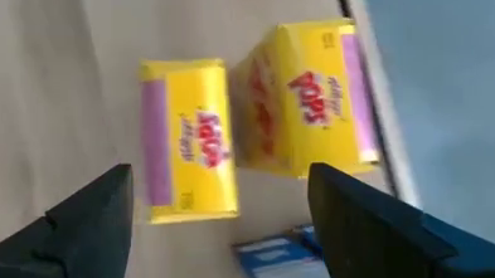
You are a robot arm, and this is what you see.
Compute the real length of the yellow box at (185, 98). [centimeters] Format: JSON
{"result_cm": 7}

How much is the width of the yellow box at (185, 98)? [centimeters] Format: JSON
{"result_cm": 4}

